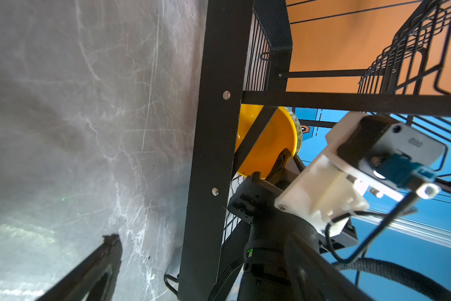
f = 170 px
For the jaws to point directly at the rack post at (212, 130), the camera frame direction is up.
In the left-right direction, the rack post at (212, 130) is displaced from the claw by 10 millimetres to the right.
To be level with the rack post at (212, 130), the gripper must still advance 103 millimetres.
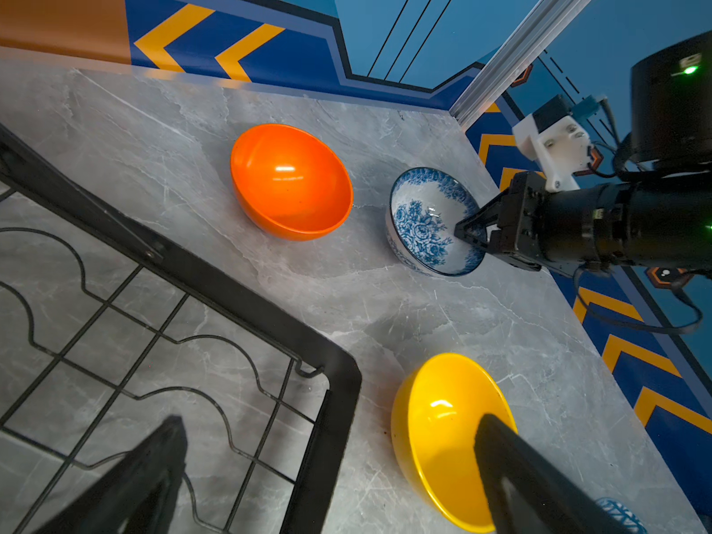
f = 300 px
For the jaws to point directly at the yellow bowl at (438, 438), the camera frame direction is down.
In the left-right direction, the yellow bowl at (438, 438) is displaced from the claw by 94 millimetres to the right.
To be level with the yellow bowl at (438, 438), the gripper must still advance 106 millimetres.
